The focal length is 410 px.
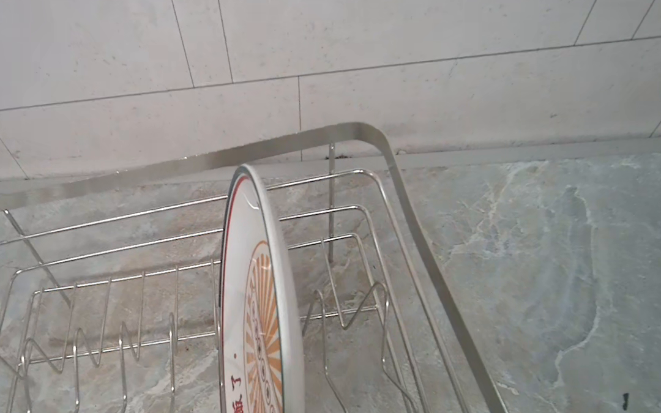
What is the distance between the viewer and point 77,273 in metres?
0.34

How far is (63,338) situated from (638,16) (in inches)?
19.73

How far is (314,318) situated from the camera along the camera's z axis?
0.32 metres

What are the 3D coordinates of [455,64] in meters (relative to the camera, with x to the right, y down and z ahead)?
(0.096, -0.106, 0.405)

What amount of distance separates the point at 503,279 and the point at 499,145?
0.523 feet

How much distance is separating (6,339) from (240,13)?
329 millimetres

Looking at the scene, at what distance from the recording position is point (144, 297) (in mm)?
327

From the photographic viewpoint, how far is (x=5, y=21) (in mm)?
329

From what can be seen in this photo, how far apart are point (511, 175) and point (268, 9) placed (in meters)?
0.24

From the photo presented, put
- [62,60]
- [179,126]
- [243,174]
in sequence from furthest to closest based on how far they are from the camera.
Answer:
[179,126] > [62,60] > [243,174]

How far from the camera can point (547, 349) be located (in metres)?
0.32

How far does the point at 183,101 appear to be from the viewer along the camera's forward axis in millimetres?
402

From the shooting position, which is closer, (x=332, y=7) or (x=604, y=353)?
(x=604, y=353)

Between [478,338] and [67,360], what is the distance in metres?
0.32

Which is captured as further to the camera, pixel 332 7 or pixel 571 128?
pixel 571 128

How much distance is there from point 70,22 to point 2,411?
311 millimetres

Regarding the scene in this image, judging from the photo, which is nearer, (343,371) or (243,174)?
(243,174)

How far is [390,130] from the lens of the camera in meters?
0.45

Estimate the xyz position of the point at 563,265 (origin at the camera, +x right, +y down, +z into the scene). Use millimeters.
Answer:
(167, 46, 358)

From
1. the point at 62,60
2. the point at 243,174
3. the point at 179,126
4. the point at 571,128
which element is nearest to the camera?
the point at 243,174

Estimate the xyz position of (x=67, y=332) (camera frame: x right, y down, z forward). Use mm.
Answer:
(-222, 98, 299)

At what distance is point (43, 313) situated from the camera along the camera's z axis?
313 mm

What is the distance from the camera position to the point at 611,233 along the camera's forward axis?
0.38 meters
